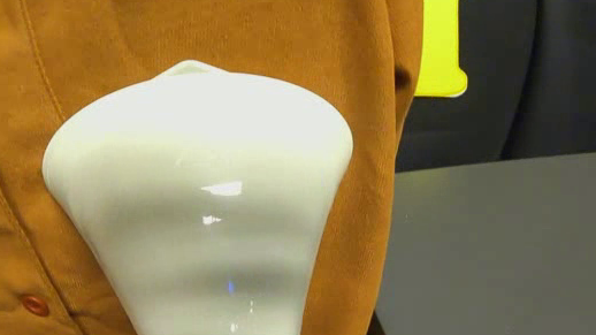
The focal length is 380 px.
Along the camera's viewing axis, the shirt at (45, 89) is 4.2 inches out.
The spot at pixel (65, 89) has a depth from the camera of 4.3 inches.
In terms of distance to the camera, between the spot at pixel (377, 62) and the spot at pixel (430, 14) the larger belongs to the spot at pixel (430, 14).
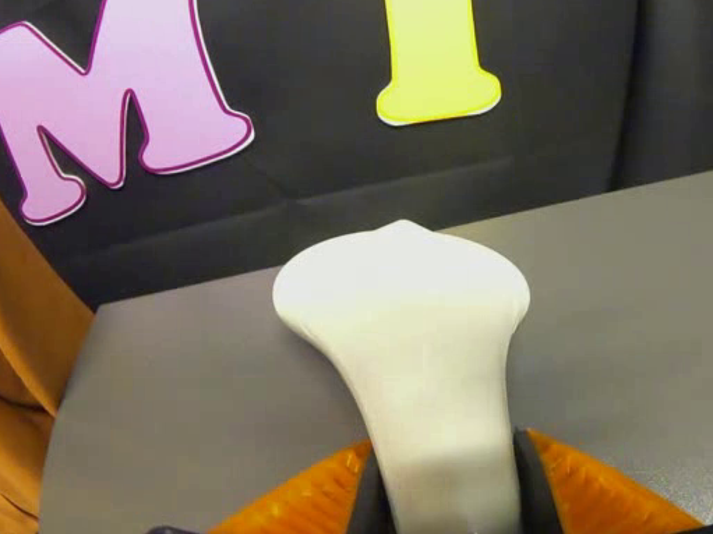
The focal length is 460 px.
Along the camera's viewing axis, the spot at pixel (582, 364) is 7.0 inches out.
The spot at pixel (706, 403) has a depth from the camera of 5.6 inches.
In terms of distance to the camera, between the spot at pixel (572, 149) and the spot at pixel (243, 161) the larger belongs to the spot at pixel (572, 149).
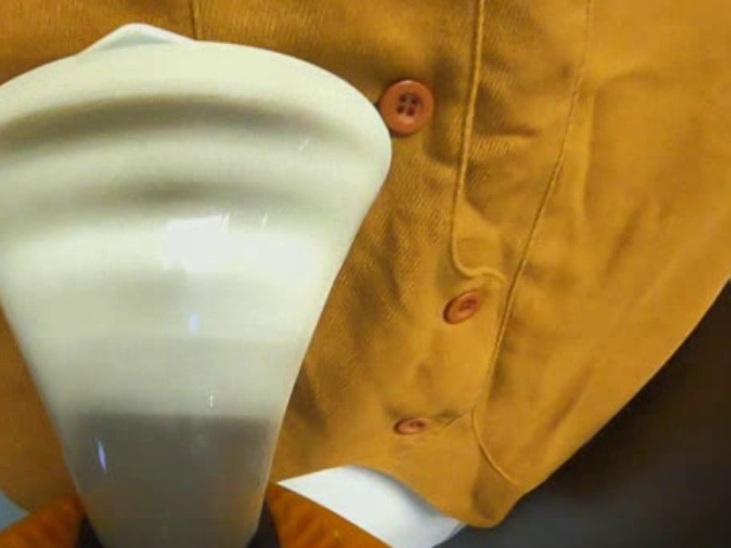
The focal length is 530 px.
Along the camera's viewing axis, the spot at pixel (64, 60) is 3.2 inches out.
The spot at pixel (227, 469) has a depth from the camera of 4.1 inches.
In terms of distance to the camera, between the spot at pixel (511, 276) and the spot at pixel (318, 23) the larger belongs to the spot at pixel (511, 276).
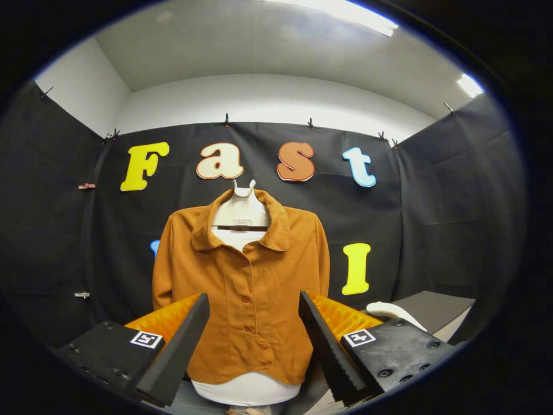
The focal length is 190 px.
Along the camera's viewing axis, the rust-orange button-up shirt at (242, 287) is 15.2 inches out.
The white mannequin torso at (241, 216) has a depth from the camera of 18.3 inches.
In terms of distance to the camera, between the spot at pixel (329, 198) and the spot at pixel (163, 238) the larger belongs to the spot at pixel (329, 198).
